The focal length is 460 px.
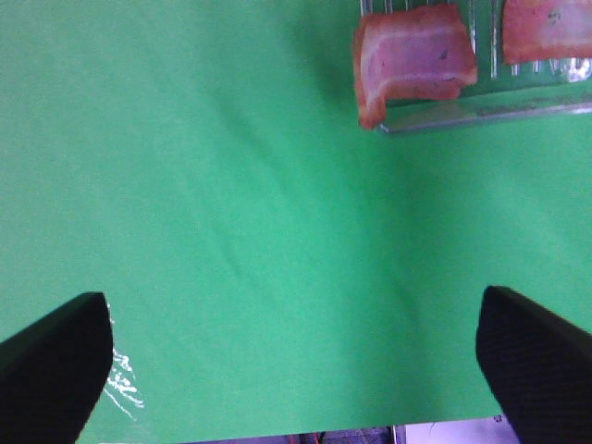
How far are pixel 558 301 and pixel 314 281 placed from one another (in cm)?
15.6

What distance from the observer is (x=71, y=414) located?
0.101 m

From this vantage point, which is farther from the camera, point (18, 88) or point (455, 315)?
point (455, 315)

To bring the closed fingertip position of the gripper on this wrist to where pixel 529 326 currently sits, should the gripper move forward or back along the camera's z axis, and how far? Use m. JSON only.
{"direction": "back", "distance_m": 0.022}

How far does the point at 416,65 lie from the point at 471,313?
164 millimetres

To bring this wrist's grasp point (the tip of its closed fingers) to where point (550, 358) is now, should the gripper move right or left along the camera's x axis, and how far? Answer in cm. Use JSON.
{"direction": "right", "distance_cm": 5.1}

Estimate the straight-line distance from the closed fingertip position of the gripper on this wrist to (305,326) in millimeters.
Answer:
199

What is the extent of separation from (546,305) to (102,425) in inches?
12.98

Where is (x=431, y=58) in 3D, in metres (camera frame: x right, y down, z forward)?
(0.075, -0.078, 0.249)

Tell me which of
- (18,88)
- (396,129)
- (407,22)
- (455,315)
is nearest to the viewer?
(396,129)

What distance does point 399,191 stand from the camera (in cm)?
27.7

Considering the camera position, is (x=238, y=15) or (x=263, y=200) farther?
(x=263, y=200)

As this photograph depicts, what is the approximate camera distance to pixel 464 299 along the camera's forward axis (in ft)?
0.979

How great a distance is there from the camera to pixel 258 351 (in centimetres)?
32.1

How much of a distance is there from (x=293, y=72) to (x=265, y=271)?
127 mm

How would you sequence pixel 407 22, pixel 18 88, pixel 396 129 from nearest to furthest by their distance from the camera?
pixel 396 129
pixel 407 22
pixel 18 88

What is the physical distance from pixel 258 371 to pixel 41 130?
0.213 m

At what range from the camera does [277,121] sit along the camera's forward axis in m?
0.269

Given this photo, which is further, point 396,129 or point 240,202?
point 240,202

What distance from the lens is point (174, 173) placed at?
0.927 feet

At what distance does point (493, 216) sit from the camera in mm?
279

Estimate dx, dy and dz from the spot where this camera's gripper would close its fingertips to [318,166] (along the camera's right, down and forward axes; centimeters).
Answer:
(1.5, -5.3, 15.5)

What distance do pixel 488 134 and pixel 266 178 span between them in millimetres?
132

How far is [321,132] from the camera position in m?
0.269

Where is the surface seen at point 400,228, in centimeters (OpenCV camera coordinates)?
(6.7, 1.6, 28.5)

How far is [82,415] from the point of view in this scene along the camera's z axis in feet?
0.346

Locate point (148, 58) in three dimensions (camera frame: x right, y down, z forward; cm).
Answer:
(-8.3, -8.1, 26.2)
